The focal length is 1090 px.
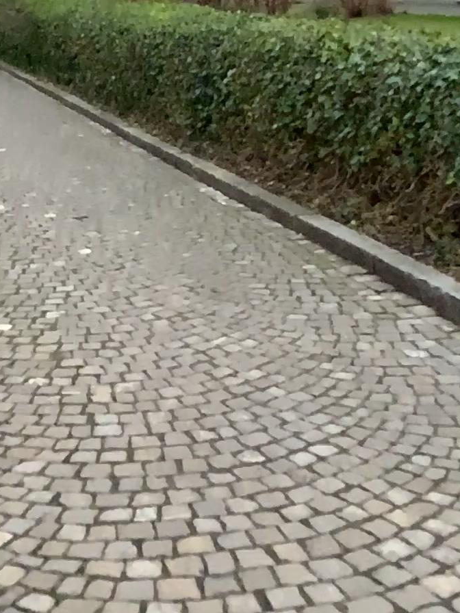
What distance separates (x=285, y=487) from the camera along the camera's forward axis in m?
3.30

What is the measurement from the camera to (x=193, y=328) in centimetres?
470

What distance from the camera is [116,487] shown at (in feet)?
10.8

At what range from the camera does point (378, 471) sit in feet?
11.2

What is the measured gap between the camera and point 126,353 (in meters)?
4.40

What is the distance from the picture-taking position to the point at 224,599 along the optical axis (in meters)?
2.69
